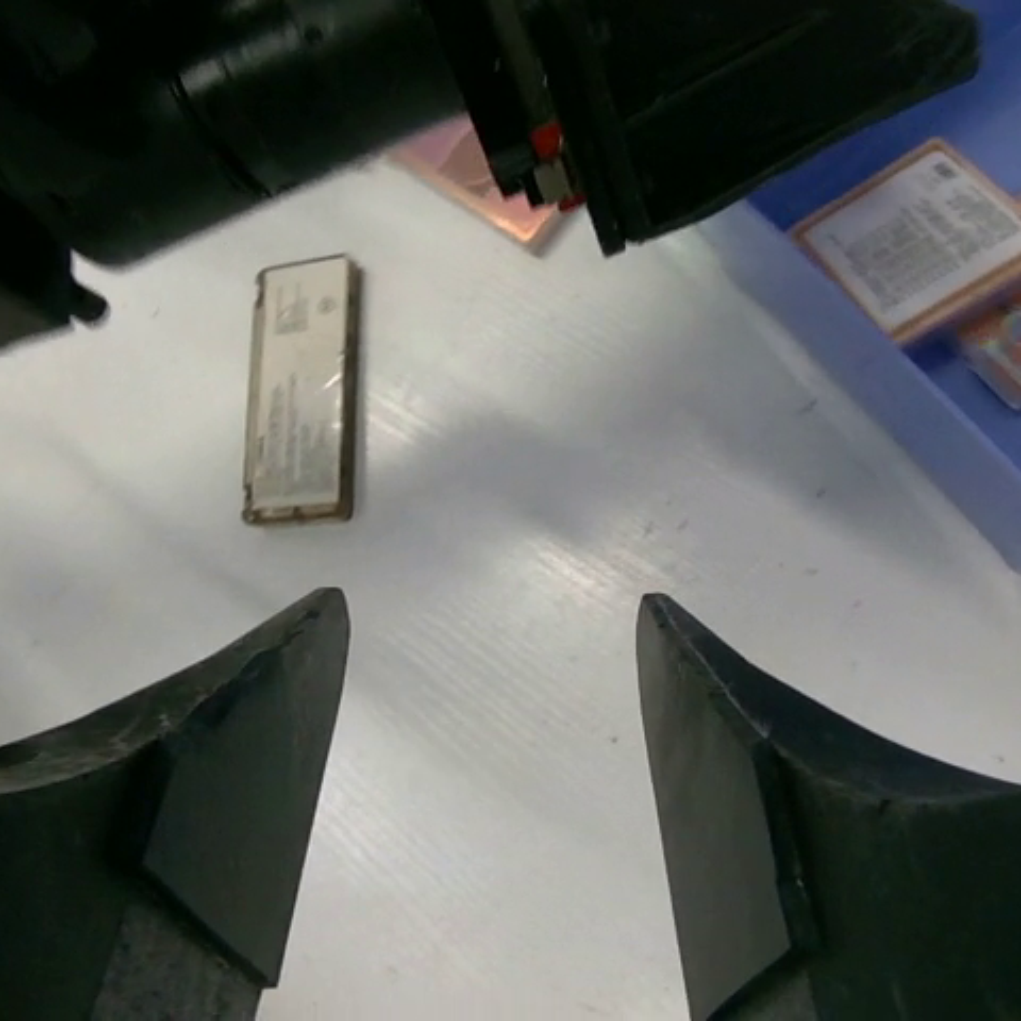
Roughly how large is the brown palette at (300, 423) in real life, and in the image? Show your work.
True size ~ 12.8 cm
Edge pixels: (296, 520), (308, 260)
Size in the image = sqrt((308 - 296)**2 + (520 - 260)**2) = 260 px
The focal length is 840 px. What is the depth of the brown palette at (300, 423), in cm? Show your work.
Distance from the camera = focal length * true size / size in the image = 840 * 12.8 / 260 = 41.4 cm
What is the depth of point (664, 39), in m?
0.151
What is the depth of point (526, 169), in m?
0.179
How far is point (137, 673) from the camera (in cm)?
39.7
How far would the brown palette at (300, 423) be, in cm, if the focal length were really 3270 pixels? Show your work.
Distance from the camera = focal length * true size / size in the image = 3270 * 12.8 / 260 = 161.0 cm
